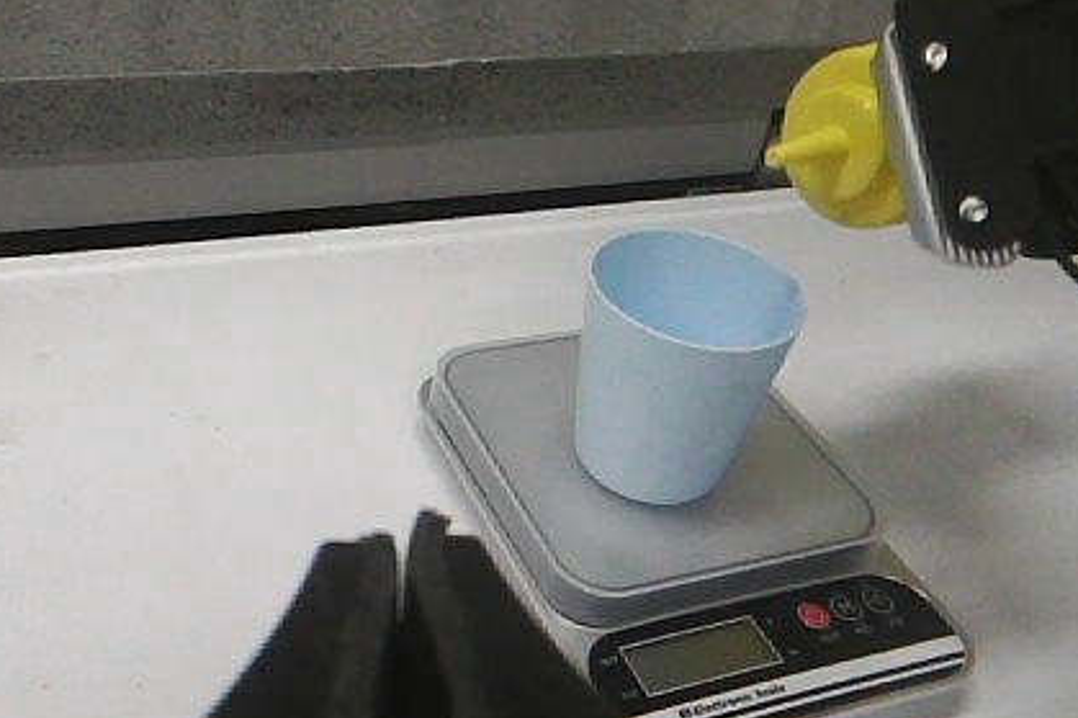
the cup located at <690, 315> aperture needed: 7 cm.
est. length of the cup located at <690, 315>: 10 cm.
